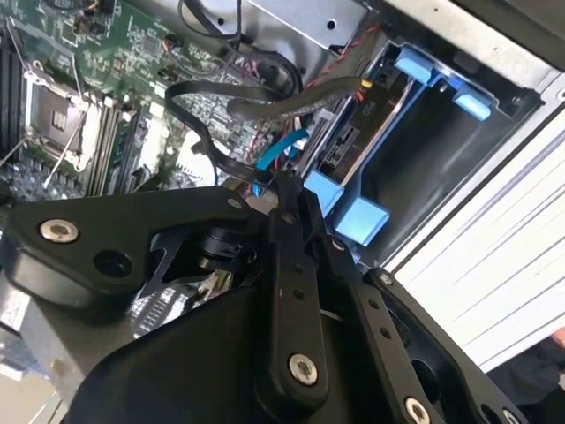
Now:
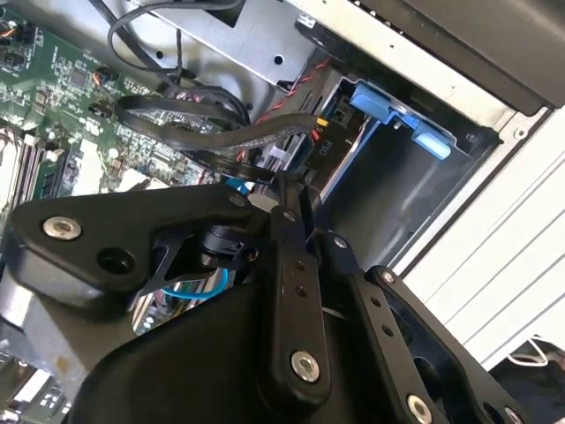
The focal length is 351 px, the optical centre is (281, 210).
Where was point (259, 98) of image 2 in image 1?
[312, 62]
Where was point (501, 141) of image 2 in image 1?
[543, 103]
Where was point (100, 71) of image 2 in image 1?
[168, 38]
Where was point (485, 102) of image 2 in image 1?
[527, 62]
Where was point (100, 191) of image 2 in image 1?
[165, 150]
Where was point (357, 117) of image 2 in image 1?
[400, 80]
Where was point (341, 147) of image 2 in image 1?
[383, 108]
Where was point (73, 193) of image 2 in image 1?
[142, 152]
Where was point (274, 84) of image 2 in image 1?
[326, 48]
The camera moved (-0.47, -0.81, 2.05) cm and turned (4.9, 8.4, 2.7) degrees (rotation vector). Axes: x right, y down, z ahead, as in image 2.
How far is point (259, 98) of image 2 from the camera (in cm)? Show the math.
In image 1: (312, 62)
Lens distortion: small
Corrected for the turn = (312, 62) rotated by (-4.9, -8.4, -2.7) degrees = (254, 96)
Shift in x = 254 − 259 = -5 px, too small to triangulate
Estimated depth ≈ 28.6 cm
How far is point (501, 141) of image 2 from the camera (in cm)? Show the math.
In image 1: (543, 103)
Lens distortion: small
Corrected for the turn = (543, 103) rotated by (-4.9, -8.4, -2.7) degrees = (462, 133)
Shift in x = 462 − 501 = -39 px
Pixels from centre = 462 − 281 = 181 px
Depth = (focal length × move right − pixels from centre × move ahead) / shift = (351 × (-0.47) − 181 × 2.05) / (-39) = (-164.97 − 371.05) / (-39) = -536.02 / (-39) = 13.7 cm
